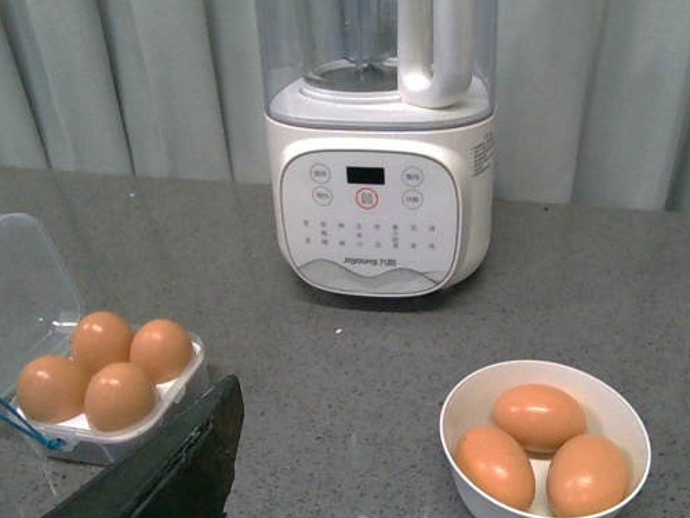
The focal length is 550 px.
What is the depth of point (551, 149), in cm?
70.2
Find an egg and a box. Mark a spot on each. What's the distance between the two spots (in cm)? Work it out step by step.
Egg: pixel (489, 456), depth ≈ 31.3 cm
Box: pixel (26, 307), depth ≈ 39.5 cm
Offset in the image plane ≈ 33.3 cm
Depth offset = 39.5 − 31.3 = 8.2 cm
Distance = √(offset in the image plane² + depth offset²) = √(33.3² + 8.2²) = 34.3 cm
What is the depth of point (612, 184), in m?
0.718
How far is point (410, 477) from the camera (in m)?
0.352
